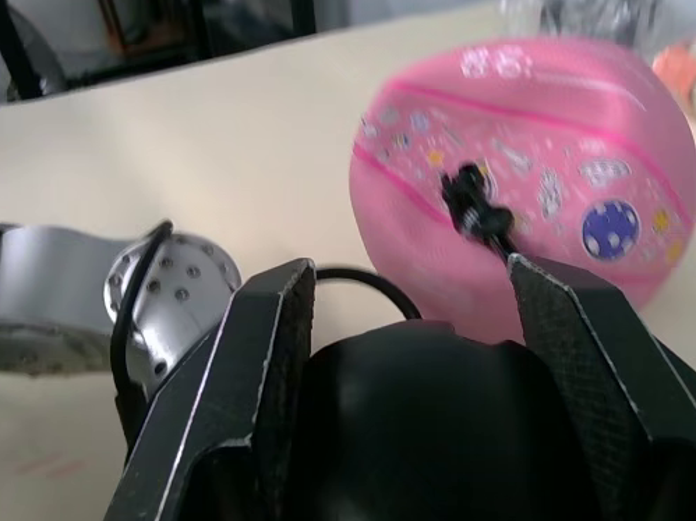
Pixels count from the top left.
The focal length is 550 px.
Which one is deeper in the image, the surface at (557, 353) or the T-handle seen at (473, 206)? the T-handle seen at (473, 206)
